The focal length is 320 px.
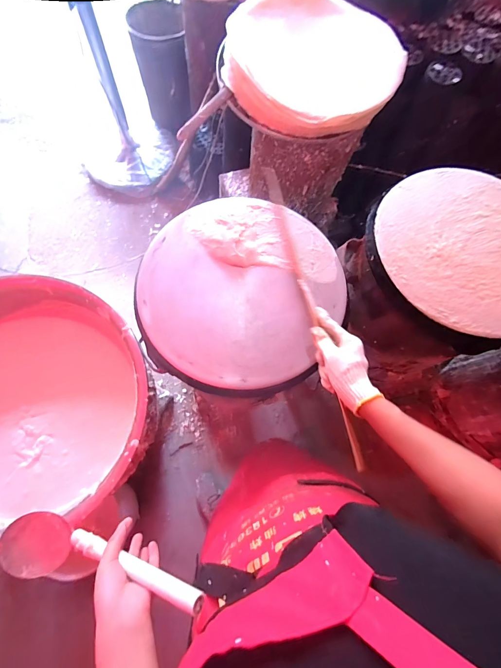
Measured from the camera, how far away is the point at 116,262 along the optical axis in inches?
57.77

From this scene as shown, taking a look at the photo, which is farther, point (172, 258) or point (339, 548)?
point (172, 258)

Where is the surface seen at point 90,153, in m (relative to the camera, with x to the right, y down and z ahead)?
(-0.812, -0.913, 1.600)

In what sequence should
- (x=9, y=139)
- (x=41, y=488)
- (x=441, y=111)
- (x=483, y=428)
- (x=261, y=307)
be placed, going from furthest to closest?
(x=9, y=139)
(x=441, y=111)
(x=483, y=428)
(x=41, y=488)
(x=261, y=307)

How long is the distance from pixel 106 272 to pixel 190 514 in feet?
3.50

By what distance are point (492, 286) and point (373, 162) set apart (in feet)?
2.90

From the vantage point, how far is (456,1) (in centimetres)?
104.9

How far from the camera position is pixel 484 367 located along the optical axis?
899mm

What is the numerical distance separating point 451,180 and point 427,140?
1.837 ft

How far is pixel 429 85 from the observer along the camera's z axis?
999mm

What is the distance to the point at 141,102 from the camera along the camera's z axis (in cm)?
157.8

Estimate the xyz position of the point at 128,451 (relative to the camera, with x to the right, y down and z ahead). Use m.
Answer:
(-0.233, 0.224, 0.608)

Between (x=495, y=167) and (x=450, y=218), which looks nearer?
(x=450, y=218)

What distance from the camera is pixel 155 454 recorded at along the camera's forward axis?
1.21 m

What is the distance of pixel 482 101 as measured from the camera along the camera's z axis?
99.6 cm

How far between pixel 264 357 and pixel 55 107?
207.1 centimetres

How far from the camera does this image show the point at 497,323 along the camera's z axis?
58.9cm

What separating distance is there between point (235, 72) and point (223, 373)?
25.00 inches

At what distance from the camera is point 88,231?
4.914ft

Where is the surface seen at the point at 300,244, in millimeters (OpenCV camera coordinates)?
(93, -168, 607)

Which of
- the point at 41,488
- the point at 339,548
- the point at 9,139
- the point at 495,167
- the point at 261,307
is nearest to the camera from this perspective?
the point at 339,548

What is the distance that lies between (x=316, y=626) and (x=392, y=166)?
54.89 inches
